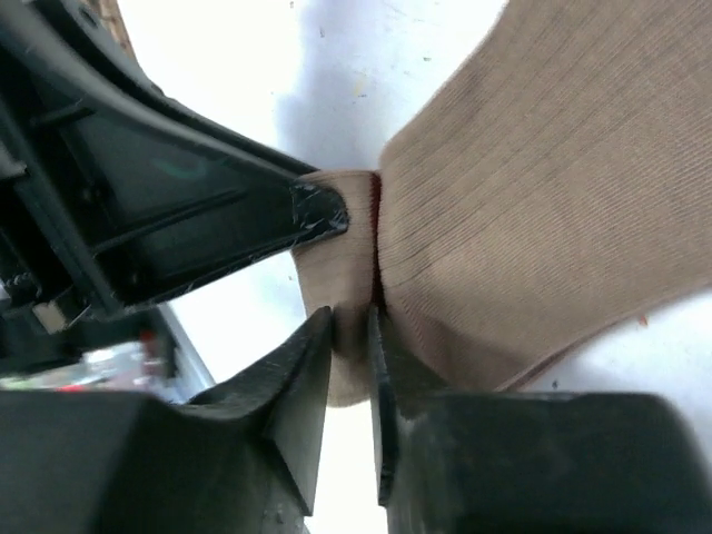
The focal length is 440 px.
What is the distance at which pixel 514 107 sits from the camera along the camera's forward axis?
0.118 m

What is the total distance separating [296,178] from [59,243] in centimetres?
7.4

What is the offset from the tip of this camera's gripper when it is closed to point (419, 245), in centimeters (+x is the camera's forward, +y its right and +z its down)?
(-0.6, 2.3, -2.5)

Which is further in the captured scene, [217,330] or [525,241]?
[217,330]

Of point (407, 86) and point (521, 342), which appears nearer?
point (521, 342)

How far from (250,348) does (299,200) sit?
0.168m

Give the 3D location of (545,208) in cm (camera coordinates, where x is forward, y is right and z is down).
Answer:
(11.5, 4.7, -1.5)

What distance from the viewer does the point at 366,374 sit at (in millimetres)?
160

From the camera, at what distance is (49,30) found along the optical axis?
0.122m

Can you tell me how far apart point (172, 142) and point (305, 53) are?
0.264 ft

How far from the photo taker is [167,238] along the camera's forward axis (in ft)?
0.479

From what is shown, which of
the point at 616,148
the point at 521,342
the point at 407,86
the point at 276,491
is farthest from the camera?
the point at 407,86

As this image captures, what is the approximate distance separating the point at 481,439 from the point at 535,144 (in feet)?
0.331

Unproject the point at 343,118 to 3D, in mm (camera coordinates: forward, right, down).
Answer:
(173, -9, -58)

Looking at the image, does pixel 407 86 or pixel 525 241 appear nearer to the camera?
pixel 525 241

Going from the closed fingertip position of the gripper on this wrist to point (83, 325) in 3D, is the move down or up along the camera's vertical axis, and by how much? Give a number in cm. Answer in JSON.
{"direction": "down", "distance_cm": 4.2}

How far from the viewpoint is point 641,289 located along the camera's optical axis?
0.101 metres

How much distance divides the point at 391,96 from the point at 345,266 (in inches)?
2.42

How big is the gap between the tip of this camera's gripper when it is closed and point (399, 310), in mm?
17

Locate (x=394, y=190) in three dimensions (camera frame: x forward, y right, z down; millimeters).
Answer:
(147, 10, -25)

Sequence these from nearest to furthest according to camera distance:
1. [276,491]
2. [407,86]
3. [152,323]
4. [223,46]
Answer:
1. [276,491]
2. [407,86]
3. [223,46]
4. [152,323]

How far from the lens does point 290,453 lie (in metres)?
0.071

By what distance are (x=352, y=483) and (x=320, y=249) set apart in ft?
0.430

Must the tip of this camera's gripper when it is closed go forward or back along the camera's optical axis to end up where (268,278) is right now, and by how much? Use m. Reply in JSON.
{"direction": "forward", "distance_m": 0.100}

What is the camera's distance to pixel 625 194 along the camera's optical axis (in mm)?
100

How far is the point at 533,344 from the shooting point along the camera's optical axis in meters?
0.122

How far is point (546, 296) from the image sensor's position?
0.117 meters
